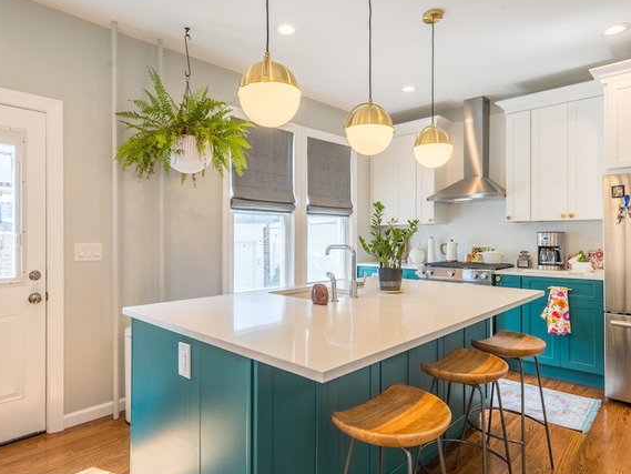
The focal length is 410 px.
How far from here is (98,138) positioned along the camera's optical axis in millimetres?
2793

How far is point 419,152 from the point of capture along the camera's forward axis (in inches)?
100

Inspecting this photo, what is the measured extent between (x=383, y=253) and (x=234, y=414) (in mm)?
1370

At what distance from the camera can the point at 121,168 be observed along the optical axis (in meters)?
2.86

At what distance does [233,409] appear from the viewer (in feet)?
4.47

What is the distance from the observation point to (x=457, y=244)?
15.4 feet

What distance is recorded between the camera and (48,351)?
2592 mm

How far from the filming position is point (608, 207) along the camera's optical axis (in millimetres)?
3044

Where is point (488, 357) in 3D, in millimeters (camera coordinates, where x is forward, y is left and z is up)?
(1928, -822, -574)

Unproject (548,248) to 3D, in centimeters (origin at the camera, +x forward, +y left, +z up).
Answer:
(396, -227, -11)

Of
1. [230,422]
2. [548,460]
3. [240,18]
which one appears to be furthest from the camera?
[240,18]

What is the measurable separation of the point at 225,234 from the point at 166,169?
86 cm

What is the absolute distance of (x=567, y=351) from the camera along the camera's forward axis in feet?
11.3

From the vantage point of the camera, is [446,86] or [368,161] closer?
[446,86]

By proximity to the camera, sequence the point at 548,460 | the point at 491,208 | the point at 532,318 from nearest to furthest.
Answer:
the point at 548,460 < the point at 532,318 < the point at 491,208

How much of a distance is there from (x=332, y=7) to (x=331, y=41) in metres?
0.48

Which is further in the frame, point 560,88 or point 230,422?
point 560,88

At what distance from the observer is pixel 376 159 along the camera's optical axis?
16.8 ft

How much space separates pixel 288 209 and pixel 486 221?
222 centimetres

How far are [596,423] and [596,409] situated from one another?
290mm

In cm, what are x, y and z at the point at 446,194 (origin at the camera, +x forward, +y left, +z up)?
(436, -140, 45)

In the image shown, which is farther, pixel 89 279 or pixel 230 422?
pixel 89 279

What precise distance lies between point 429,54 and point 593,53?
1.32 meters
